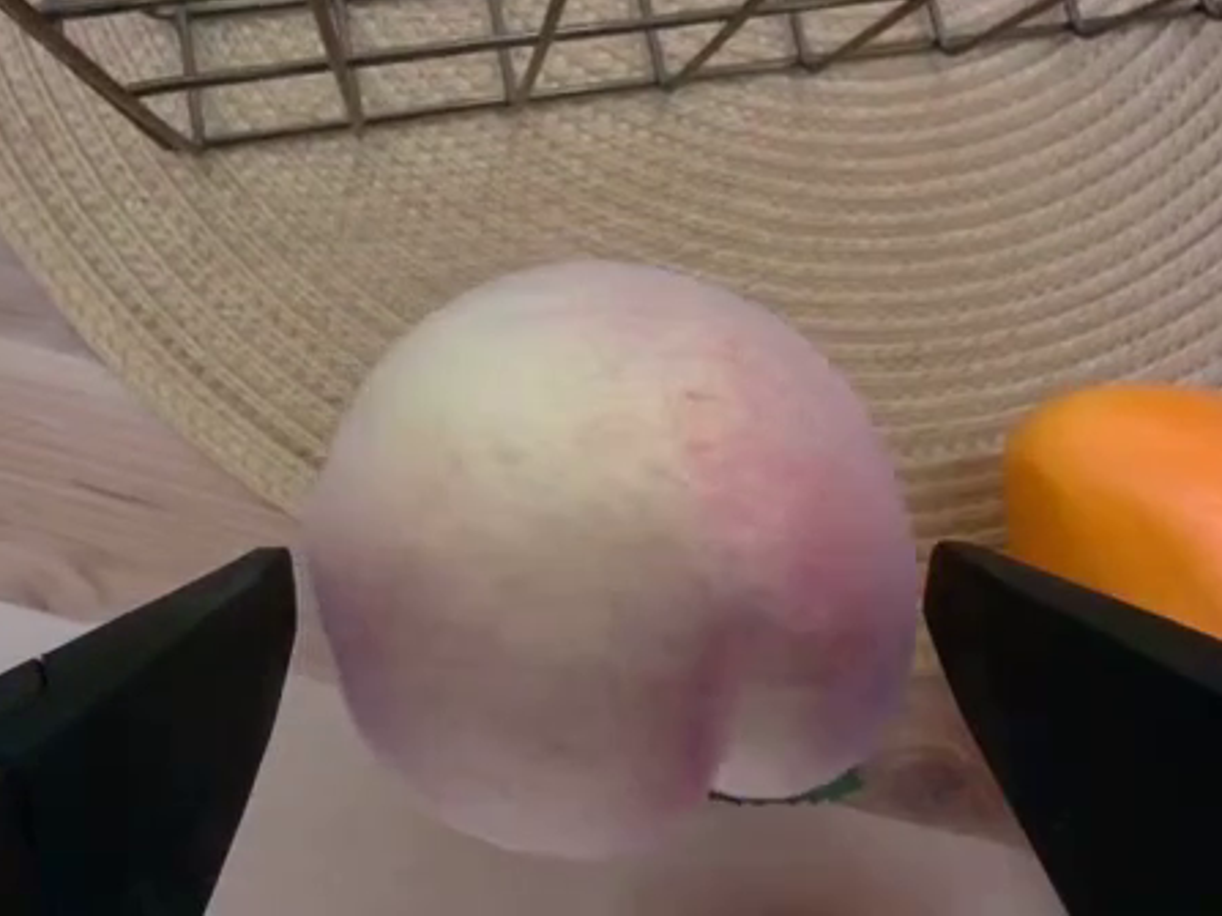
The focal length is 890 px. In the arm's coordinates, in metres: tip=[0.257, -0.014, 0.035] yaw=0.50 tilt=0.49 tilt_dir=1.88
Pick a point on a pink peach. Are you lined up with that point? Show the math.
Pink peach: at (608, 561)
Where the gripper would land: (611, 587)
Gap right in the picture ≈ -0.003 m
Gap up in the picture ≈ 0.003 m
Picture right, in the arm's axes = (cos(yaw), sin(yaw)) = (cos(0.50), sin(0.50)) = (0.878, 0.479)
Picture up, in the arm's axes = (-sin(yaw), cos(yaw)) = (-0.479, 0.878)
Move = gap right × picture right + gap up × picture up = -0.003 × (0.878, 0.479) + 0.003 × (-0.479, 0.878) = (-0.004, 0.001) m
Goal = tip + move = (0.257, -0.014) + (-0.004, 0.001) = (0.253, -0.013) m
Distance to move = √((-0.004)² + 0.001²) = 0.004 m
Lined up (within 0.02 m)? 0.004 < 0.02, so yes
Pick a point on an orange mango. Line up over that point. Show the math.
Orange mango: at (1204, 534)
Where the gripper would land: (611, 587)
Gap right in the picture ≈ 0.077 m
Gap up in the picture ≈ 0.006 m
Picture right, in the arm's axes = (cos(yaw), sin(yaw)) = (cos(0.50), sin(0.50)) = (0.878, 0.479)
Picture up, in the arm's axes = (-sin(yaw), cos(yaw)) = (-0.479, 0.878)
Move = gap right × picture right + gap up × picture up = 0.077 × (0.878, 0.479) + 0.006 × (-0.479, 0.878) = (0.065, 0.042) m
Goal = tip + move = (0.257, -0.014) + (0.065, 0.042) = (0.322, 0.028) m
Distance to move = √(0.065² + 0.042²) = 0.077 m
Already lined up (within 0.02 m)? 0.077 ≥ 0.02, so no
